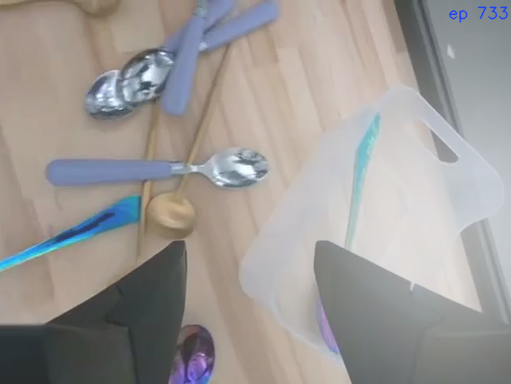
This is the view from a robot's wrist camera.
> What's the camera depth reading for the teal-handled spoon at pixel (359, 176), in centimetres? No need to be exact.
33
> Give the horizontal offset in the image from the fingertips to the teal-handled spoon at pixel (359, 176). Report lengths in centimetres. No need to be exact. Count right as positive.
12
